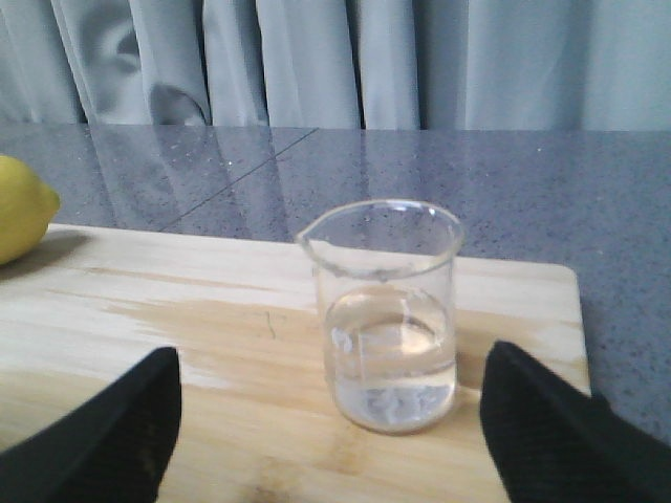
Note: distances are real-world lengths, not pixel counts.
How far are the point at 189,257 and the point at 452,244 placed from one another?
174 mm

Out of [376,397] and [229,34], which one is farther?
[229,34]

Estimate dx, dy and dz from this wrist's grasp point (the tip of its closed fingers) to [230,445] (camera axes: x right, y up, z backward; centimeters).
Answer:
(-3.5, -3.3, -4.6)

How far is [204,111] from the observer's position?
2.172ft

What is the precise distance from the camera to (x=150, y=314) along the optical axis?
23.7cm

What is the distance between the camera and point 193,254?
289 millimetres

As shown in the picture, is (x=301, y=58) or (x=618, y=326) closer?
(x=618, y=326)

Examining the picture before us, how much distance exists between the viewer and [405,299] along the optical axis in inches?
5.89

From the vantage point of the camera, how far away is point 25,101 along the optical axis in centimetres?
76.7

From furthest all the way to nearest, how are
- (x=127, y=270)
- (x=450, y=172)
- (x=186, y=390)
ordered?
(x=450, y=172) > (x=127, y=270) > (x=186, y=390)

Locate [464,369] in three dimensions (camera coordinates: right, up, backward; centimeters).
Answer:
(4.5, -4.6, -18.5)

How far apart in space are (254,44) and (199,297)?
434 millimetres

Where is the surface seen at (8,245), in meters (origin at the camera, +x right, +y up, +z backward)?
(-0.180, -0.003, -0.282)

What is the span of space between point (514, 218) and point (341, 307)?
0.222 m

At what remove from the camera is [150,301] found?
0.247 metres

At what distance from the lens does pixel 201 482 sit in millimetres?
151

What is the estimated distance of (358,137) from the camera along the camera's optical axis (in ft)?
1.806

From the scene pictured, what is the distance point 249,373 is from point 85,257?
0.160 meters

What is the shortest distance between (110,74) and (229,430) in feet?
2.160

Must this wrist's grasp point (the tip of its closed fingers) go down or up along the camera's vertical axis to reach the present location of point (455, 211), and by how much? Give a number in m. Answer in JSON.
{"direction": "up", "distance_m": 0.052}

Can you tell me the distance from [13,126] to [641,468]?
88.9 cm

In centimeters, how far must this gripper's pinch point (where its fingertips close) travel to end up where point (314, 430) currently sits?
5.7

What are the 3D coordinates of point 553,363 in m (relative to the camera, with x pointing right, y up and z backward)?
(0.076, -0.043, -0.183)

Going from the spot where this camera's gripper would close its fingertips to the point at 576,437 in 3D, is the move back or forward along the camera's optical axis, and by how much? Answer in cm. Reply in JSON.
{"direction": "back", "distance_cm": 3.8}

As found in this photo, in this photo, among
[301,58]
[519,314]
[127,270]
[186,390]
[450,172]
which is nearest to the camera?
[186,390]

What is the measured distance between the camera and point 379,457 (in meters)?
0.154

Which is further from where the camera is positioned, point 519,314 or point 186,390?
point 519,314
